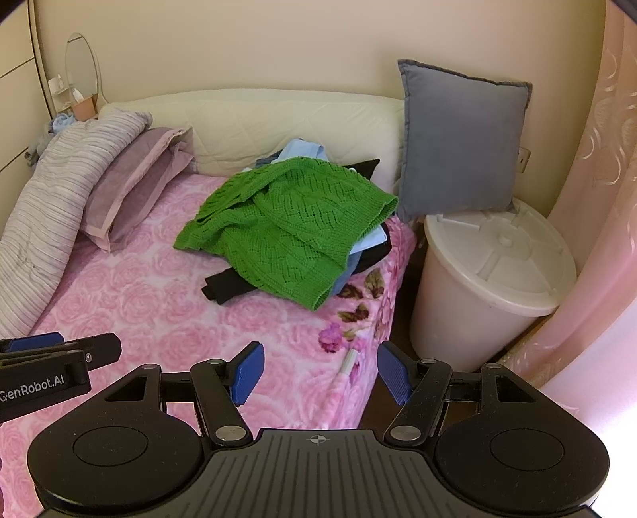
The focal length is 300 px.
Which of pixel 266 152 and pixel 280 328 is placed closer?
pixel 280 328

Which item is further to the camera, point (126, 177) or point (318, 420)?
point (126, 177)

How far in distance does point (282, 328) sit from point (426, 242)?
0.596m

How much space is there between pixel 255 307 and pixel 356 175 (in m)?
0.349

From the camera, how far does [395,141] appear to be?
72.2cm

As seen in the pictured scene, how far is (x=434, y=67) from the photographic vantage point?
1.816 ft

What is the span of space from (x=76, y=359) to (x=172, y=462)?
229 mm

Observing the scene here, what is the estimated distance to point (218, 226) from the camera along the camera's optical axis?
2.150 feet

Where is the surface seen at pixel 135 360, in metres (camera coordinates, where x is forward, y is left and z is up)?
(0.540, 0.393, -0.174)

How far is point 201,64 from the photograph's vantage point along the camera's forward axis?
2.906 feet

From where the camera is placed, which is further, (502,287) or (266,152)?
(266,152)

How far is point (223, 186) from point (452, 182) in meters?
0.606

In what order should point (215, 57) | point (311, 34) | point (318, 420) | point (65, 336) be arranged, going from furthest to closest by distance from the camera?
point (215, 57), point (311, 34), point (65, 336), point (318, 420)

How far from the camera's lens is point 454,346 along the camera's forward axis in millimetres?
852

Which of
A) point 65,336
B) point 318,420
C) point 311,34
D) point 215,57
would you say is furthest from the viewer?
point 215,57

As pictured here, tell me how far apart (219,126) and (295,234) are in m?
0.574

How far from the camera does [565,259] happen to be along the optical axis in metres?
0.674

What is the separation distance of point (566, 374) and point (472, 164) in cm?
60.5

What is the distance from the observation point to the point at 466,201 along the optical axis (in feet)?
2.442

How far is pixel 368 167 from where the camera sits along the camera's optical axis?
28.42 inches

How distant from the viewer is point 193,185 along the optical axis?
941mm

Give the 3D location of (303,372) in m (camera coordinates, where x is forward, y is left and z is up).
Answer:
(0.519, 0.026, -0.167)

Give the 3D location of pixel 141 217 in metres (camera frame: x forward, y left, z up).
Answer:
(0.827, 0.569, 0.201)
